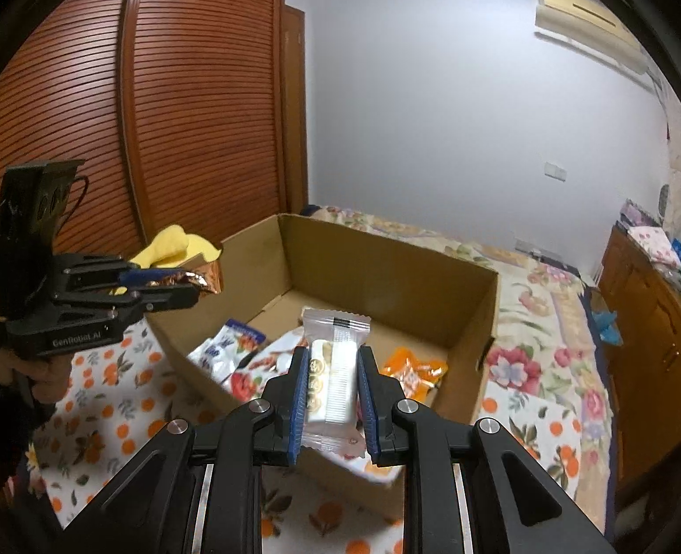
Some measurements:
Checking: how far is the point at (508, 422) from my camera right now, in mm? ~224 mm
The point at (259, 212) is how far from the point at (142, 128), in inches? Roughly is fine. ~26 in
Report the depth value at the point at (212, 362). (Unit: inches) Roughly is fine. ~10 in
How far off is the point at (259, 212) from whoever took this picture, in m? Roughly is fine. ~1.16 m
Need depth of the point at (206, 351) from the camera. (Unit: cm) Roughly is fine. ~26 cm
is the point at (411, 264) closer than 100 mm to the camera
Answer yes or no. No
